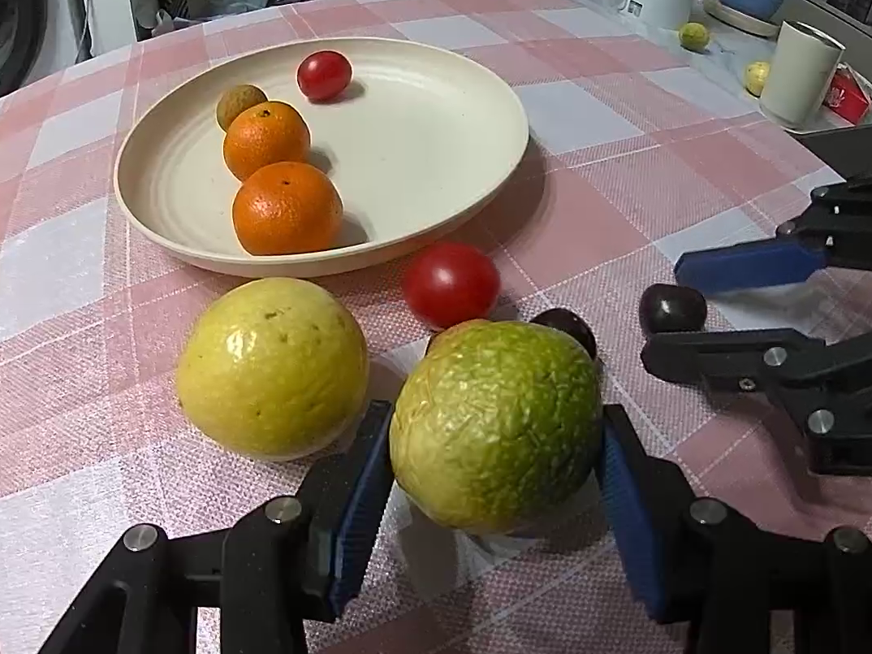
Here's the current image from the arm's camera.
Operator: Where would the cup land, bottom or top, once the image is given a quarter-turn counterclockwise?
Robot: top
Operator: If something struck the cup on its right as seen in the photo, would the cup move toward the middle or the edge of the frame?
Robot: the middle
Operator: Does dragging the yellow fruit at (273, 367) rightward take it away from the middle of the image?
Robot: no
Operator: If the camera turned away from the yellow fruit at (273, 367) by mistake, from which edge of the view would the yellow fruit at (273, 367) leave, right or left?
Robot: left
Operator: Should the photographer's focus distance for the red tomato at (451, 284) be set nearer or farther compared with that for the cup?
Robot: nearer
